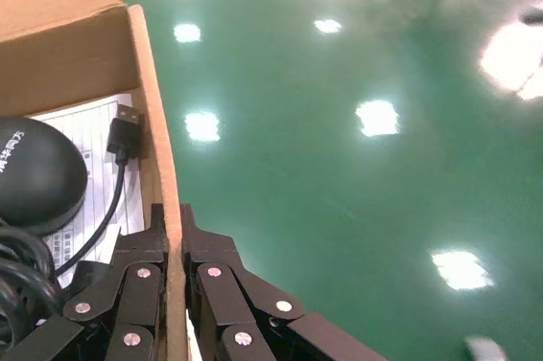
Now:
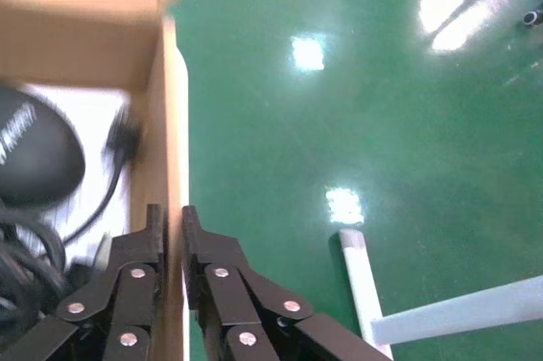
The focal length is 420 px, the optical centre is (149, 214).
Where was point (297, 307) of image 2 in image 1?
on the gripper
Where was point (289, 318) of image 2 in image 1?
on the gripper
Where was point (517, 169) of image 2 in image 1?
out of view
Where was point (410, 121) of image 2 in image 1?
out of view
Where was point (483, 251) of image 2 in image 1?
out of view
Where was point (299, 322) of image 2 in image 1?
on the gripper
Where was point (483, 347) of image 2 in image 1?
out of view
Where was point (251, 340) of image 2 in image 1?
on the gripper
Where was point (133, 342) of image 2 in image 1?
on the gripper
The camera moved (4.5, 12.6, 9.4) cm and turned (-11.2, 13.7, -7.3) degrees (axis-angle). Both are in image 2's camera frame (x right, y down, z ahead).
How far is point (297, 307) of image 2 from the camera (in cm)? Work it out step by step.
In image 1: it moves with the camera, so can't triangulate
Depth by eye ≈ 9.8 cm
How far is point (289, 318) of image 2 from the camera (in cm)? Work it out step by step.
In image 1: it moves with the camera, so can't triangulate
Depth by eye ≈ 9.4 cm
